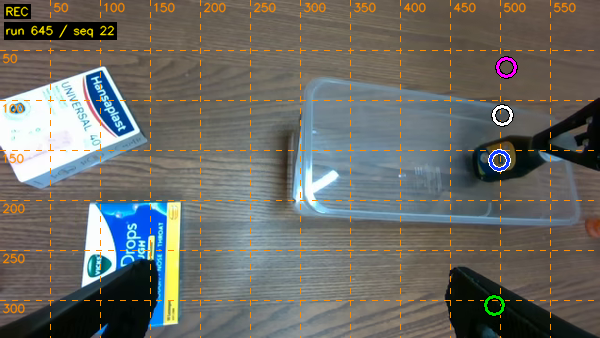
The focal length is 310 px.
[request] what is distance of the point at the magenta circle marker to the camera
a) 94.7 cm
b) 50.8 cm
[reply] b
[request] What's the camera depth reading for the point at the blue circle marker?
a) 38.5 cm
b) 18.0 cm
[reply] a
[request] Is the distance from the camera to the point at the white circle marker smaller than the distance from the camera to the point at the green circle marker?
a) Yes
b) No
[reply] b
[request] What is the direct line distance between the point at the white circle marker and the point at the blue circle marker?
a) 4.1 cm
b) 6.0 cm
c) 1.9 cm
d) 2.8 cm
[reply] b
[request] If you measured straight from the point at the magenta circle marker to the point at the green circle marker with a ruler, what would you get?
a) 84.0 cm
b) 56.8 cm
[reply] b
